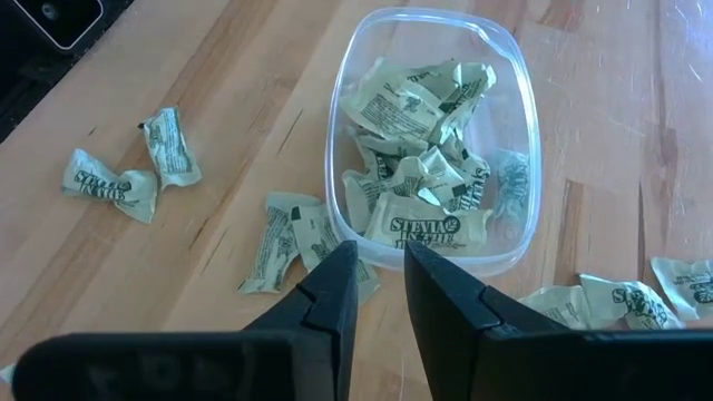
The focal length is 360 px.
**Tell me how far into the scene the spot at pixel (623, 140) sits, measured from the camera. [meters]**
0.230 meters.

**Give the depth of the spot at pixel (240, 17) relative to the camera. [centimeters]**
26.0 centimeters.

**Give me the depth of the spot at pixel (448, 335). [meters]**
0.074 meters.

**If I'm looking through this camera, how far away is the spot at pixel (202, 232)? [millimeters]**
192 millimeters.

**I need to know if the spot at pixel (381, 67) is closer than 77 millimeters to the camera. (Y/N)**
N.

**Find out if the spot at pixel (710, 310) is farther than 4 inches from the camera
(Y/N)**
Y.

